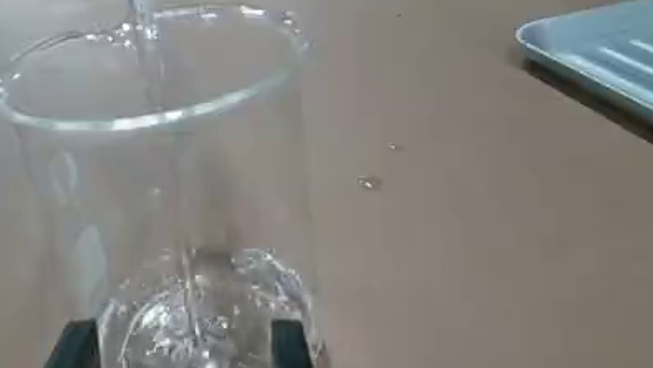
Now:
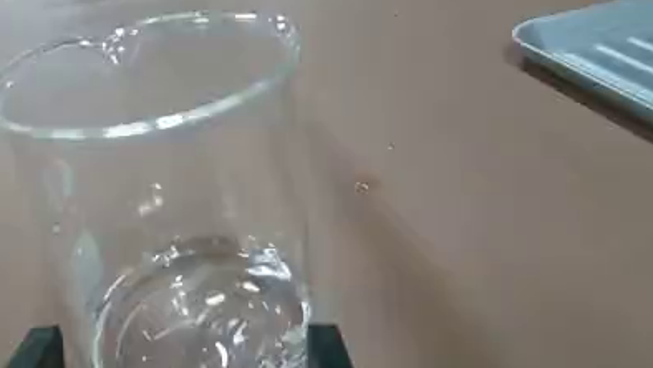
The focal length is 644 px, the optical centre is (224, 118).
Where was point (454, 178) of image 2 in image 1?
[458, 177]
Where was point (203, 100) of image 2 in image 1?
[210, 94]
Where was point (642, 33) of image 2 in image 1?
[645, 36]
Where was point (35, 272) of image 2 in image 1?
[37, 266]
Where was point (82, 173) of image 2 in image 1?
[88, 166]
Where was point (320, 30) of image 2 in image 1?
[323, 29]
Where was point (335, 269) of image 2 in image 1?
[338, 267]
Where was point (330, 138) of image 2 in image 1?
[333, 136]
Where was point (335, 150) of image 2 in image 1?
[338, 148]
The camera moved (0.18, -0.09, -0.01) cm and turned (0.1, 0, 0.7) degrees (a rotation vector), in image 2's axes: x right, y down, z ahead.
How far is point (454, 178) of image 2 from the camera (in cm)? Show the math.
Same point in image 1: (458, 177)
Lens distortion: small
Corrected for the turn = (458, 177) rotated by (-0.1, 0, -0.7) degrees = (459, 175)
Parallax in x = 459 - 454 = 5 px, too small to triangulate
Estimated depth ≈ 26.2 cm
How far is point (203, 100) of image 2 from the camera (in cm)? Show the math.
Same point in image 1: (210, 94)
Lens distortion: small
Corrected for the turn = (210, 94) rotated by (-0.1, 0, -0.7) degrees = (210, 95)
Parallax in x = 210 - 203 = 7 px, too small to triangulate
Estimated depth ≈ 16.9 cm
